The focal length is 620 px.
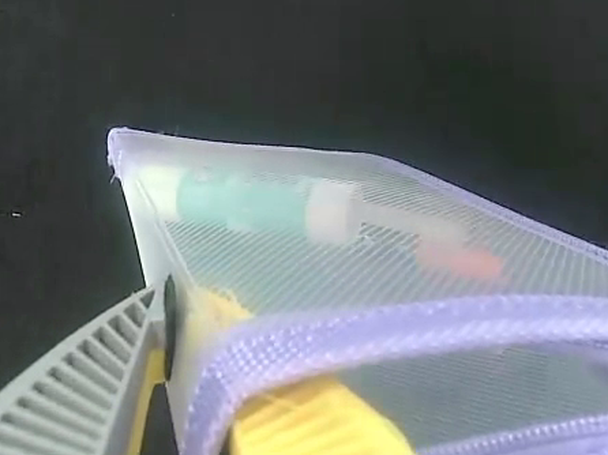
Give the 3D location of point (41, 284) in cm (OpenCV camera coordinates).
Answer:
(-11.7, 2.6, 26.9)

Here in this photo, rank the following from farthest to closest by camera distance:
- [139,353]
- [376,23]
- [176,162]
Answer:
[376,23], [176,162], [139,353]

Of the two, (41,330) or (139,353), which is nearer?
(139,353)

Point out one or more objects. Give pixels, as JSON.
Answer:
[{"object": "pouch", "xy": [402, 281]}]

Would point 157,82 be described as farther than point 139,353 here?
Yes

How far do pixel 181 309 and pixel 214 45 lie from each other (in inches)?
7.65

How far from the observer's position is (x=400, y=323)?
0.11 meters

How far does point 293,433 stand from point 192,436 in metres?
0.02

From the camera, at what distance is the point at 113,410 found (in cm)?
9.4

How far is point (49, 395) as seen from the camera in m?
0.09

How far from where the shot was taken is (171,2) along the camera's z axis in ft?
0.94

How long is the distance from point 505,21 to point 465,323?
0.853ft

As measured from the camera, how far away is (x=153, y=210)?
19.3 cm

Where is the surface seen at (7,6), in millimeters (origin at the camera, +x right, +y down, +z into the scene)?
(-135, -102, 269)

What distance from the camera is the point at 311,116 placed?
303 mm

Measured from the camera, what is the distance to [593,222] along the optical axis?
0.34 meters

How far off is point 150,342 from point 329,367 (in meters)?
0.04

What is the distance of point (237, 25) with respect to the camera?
0.970 feet
